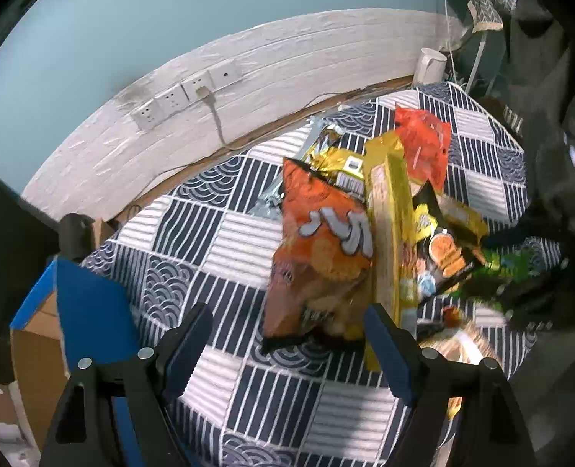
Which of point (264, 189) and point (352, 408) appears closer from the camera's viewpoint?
point (352, 408)

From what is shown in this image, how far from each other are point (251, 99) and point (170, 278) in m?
0.67

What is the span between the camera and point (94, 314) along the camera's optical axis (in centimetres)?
16.3

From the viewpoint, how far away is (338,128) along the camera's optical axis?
0.26 meters

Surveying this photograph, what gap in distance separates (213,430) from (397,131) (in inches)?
15.42

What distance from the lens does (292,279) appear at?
6.29 inches

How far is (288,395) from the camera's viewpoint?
172 mm

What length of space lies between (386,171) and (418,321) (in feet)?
0.48

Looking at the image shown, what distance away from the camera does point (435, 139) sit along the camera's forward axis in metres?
0.26

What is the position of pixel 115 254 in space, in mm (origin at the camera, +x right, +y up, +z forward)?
(-231, -26, 255)

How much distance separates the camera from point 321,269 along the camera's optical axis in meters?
0.16

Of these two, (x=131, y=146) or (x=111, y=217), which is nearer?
(x=131, y=146)

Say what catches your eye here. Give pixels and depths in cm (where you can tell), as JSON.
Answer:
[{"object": "blue box", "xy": [86, 314]}, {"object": "orange bag", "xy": [319, 245], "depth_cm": 16.5}]

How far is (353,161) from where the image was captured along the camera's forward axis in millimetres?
243

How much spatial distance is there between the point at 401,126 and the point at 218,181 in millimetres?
242

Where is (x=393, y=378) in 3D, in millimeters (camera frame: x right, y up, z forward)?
(40, -54, 70)

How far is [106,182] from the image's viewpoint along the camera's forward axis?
61.5 centimetres

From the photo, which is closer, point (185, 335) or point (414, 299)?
point (185, 335)
